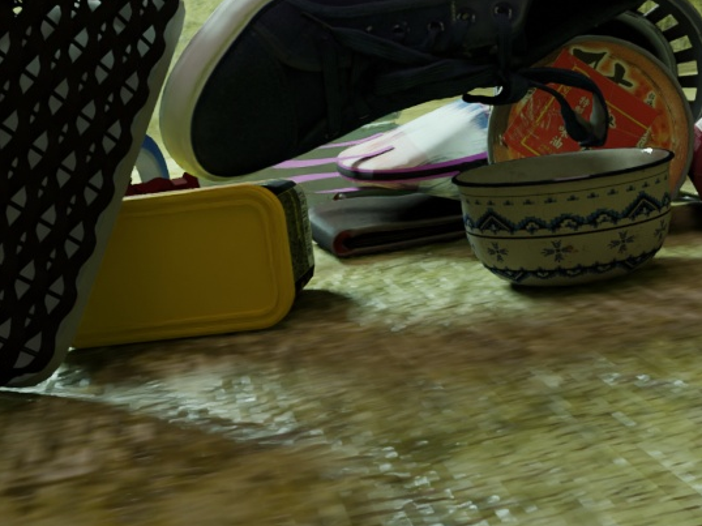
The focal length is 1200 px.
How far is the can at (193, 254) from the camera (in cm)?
65.0
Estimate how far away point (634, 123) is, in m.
0.713
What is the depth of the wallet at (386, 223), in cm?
82.3
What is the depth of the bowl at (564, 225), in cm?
62.8
